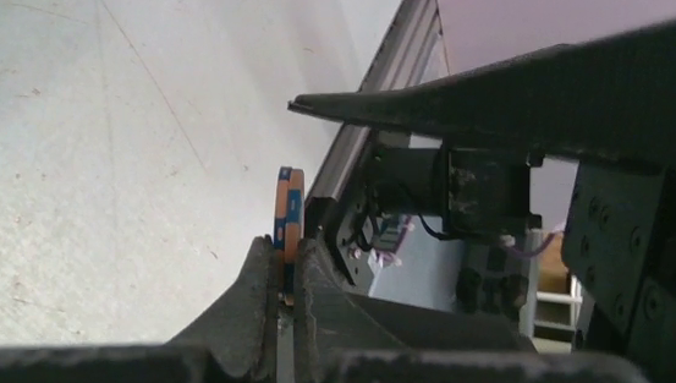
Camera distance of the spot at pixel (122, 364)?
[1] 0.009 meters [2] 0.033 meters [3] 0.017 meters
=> [2]
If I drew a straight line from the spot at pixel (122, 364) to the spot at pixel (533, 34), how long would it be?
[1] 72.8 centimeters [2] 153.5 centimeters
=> [1]
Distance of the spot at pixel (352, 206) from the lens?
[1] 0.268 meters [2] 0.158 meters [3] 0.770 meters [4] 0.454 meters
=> [4]
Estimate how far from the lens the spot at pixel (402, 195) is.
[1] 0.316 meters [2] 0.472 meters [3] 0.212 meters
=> [2]
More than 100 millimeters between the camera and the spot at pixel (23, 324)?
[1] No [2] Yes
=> [2]
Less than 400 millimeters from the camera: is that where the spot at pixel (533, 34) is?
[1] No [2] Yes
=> [1]
